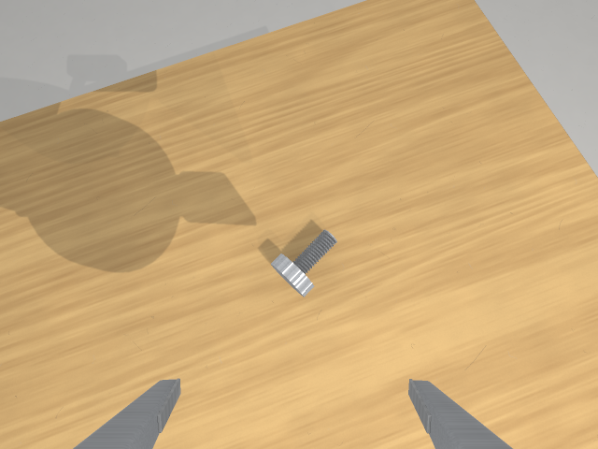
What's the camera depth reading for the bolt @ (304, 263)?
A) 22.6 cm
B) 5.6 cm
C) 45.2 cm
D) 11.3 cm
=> A) 22.6 cm
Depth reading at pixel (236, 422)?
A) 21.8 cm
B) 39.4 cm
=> A) 21.8 cm
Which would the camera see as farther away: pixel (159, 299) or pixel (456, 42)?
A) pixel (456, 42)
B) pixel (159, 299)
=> A) pixel (456, 42)
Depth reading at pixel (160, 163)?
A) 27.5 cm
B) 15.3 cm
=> A) 27.5 cm
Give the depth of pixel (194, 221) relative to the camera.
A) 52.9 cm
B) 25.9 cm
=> B) 25.9 cm
